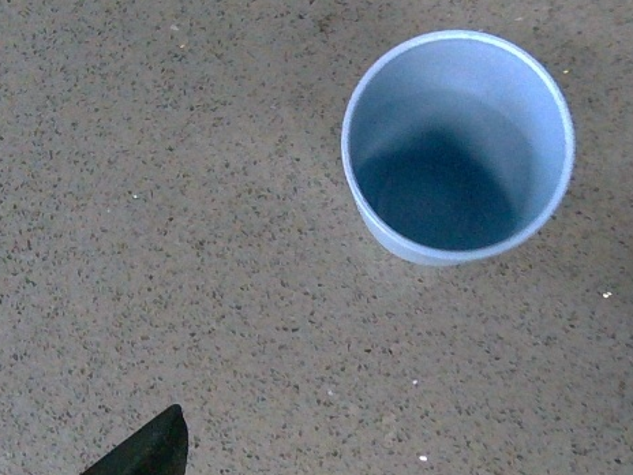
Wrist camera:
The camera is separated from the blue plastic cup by 26 cm.
